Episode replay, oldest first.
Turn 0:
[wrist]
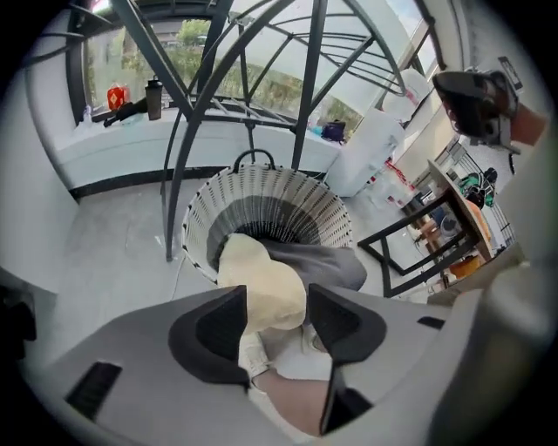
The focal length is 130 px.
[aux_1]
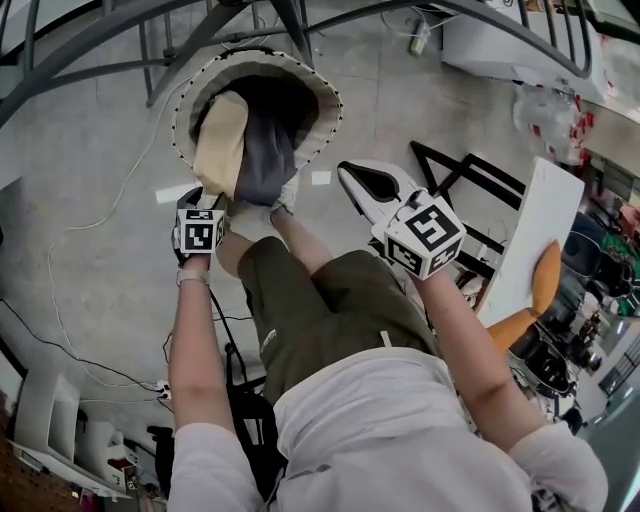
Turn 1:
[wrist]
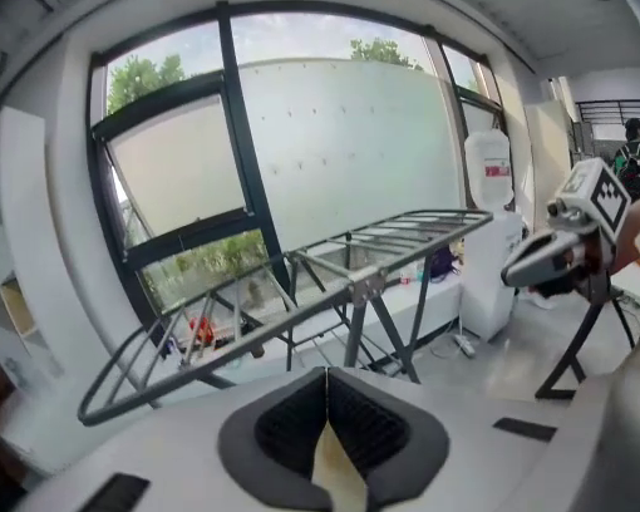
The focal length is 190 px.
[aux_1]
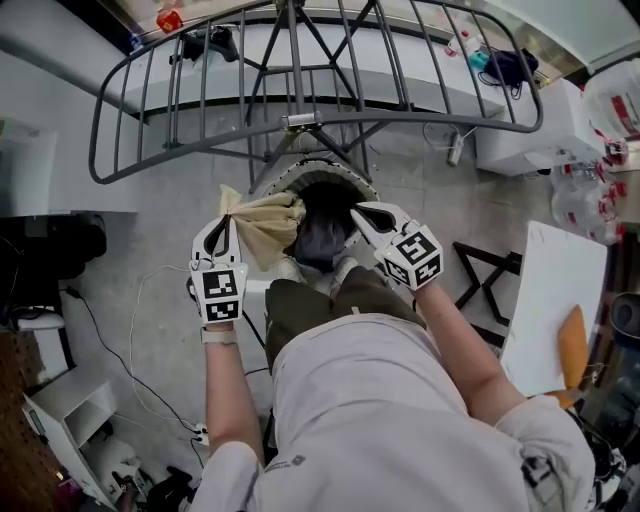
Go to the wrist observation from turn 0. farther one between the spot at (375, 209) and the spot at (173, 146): The spot at (375, 209).
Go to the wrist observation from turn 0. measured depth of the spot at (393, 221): 1533 mm.
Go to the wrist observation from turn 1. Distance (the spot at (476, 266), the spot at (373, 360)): 888 mm.
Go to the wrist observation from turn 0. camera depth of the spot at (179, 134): 509 mm.
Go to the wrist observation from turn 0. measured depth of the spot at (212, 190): 308 mm.
